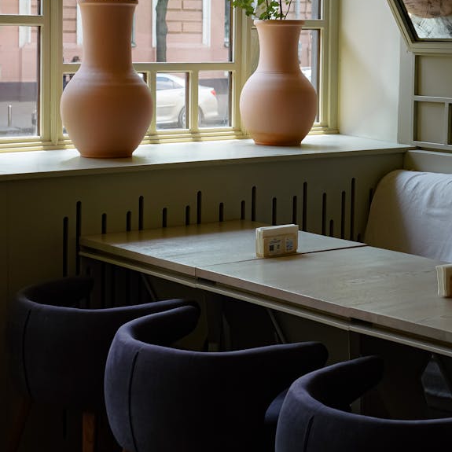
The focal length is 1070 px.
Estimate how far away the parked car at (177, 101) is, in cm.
482.0
